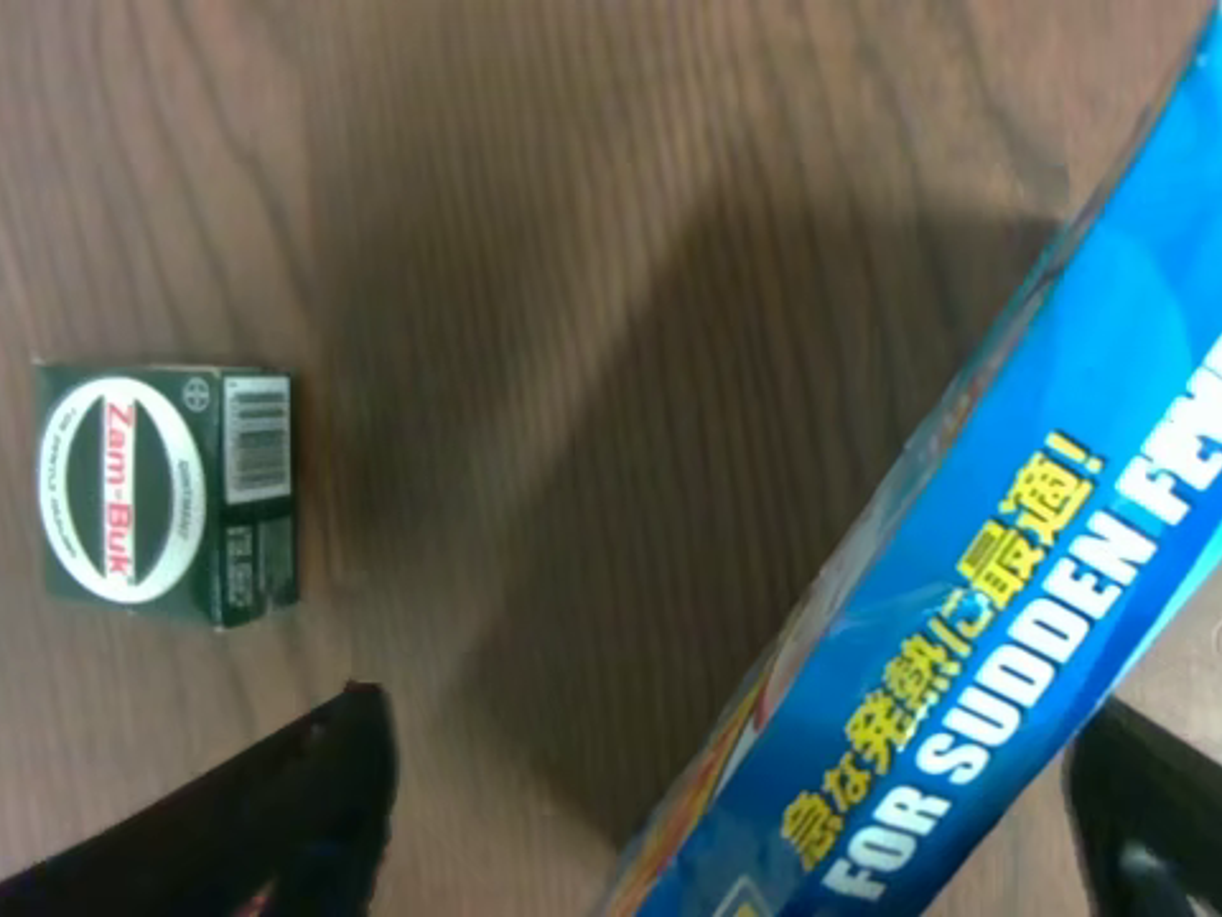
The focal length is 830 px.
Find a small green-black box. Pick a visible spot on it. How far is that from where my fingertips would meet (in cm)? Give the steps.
Where the fingertips would meet: at (729, 758), depth ≈ 9.5 cm
Small green-black box: at (164, 436), depth ≈ 19.3 cm
Ahead = object depth − fingertip depth = 19.3 − 9.5 = 9.8 cm
Right of the fingertips ≈ -13.4 cm
Down from the fingertips ≈ -3.9 cm
Straight-line distance = √(ahead² + right² + down²) = √(9.8² + (-13.4)² + (-3.9)²) = 17.1 cm
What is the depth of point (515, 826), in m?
0.202
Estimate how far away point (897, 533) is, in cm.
7.1
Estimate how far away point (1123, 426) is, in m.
0.064
